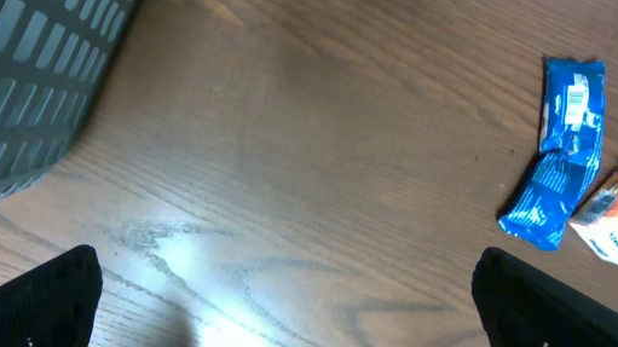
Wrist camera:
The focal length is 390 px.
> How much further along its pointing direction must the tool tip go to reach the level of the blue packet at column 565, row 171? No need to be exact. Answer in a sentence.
The approach depth from the fingertips to the blue packet at column 565, row 171 is about 10 in.
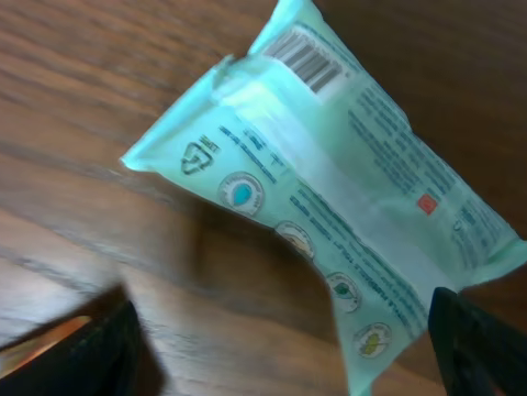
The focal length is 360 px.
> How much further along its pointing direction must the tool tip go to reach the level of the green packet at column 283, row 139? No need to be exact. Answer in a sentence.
The approach depth from the fingertips to the green packet at column 283, row 139 is about 1 in.
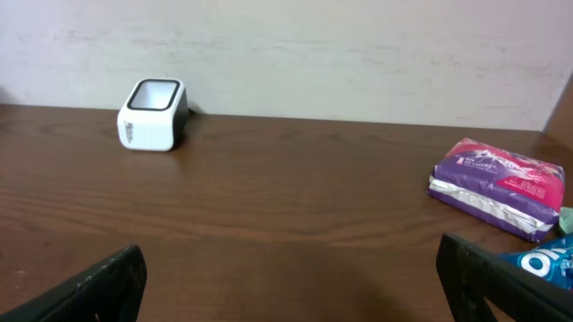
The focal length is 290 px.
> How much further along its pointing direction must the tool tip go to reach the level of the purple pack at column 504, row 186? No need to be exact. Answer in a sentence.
The approach depth from the fingertips to the purple pack at column 504, row 186 is about 9 in.
